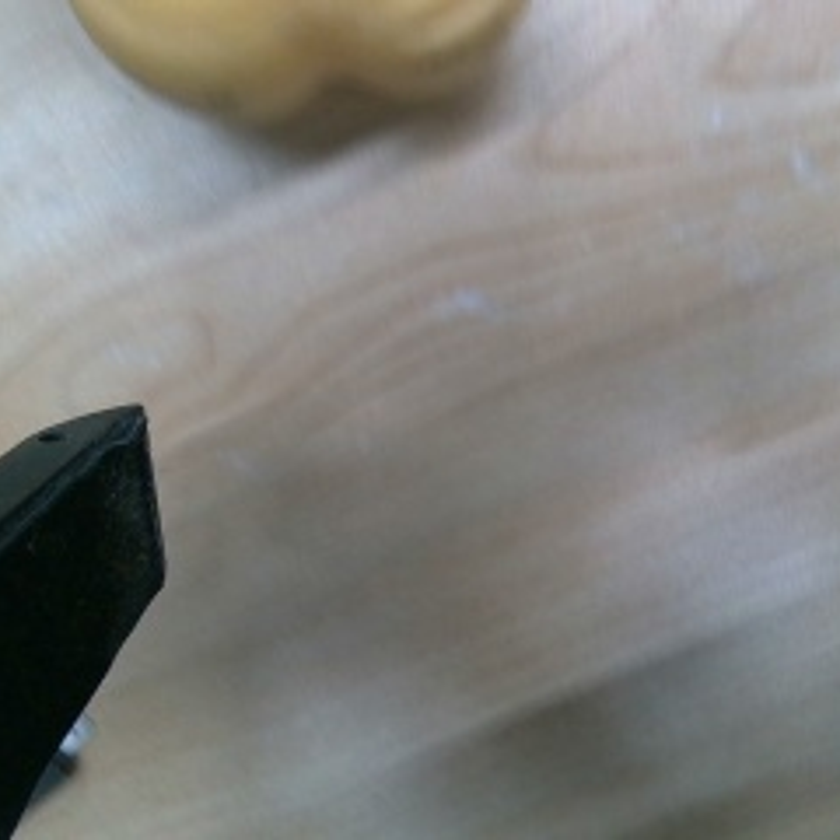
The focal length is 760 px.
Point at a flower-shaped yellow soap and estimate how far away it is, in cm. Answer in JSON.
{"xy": [250, 54], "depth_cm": 7.9}
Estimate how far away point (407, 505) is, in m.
0.119
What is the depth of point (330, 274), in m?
0.112
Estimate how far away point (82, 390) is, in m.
0.115
